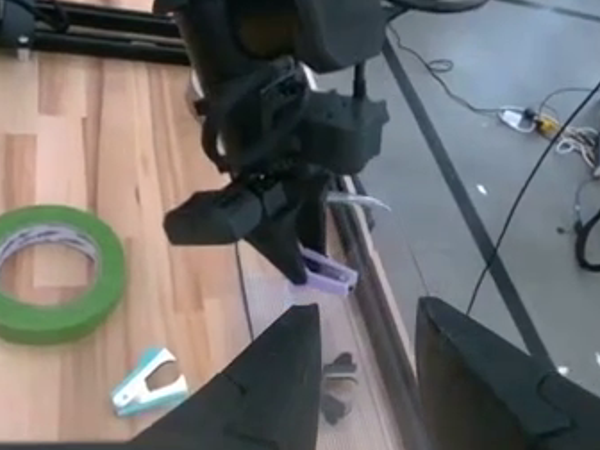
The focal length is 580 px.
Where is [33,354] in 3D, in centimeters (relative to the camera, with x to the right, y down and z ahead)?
(-20.3, 9.9, 44.6)

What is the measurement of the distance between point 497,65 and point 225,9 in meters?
2.740

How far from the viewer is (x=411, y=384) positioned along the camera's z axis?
0.510 metres

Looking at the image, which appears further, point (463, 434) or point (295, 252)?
point (295, 252)

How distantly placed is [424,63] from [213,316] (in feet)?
7.640

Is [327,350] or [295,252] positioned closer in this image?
[295,252]

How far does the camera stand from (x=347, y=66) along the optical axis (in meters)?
0.306

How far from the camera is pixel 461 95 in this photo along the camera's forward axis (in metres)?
2.518

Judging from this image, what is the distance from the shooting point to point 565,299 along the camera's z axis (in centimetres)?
191.7

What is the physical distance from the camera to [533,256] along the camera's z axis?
6.570ft

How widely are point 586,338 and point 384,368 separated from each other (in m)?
1.576

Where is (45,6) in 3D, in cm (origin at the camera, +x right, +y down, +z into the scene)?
(-29.3, -25.2, 67.1)

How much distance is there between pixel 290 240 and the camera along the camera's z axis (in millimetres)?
402

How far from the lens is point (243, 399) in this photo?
6.6cm

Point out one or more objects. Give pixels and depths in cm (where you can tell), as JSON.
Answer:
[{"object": "teal stapler remover", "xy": [149, 379], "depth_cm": 46.0}, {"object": "green tape ring", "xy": [43, 268]}]

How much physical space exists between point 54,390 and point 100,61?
394 mm

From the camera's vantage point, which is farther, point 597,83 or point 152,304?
point 597,83

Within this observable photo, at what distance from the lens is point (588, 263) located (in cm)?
201.7
